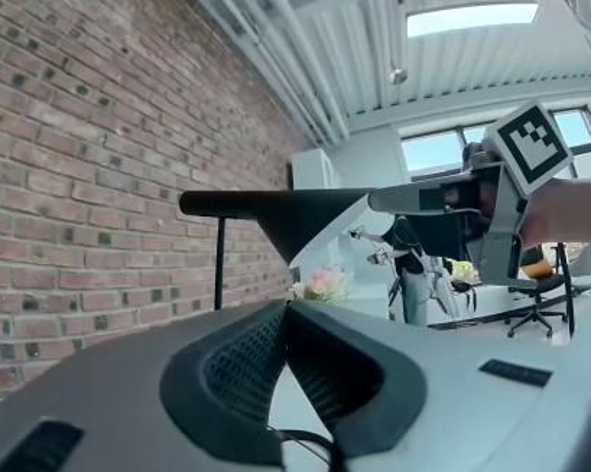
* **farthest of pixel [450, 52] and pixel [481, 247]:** Pixel [450, 52]
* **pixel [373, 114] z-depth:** 9 feet
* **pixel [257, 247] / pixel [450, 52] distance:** 9 feet
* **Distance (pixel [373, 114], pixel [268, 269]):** 8 feet
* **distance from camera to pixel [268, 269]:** 4 feet
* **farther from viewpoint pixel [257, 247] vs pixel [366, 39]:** Pixel [366, 39]
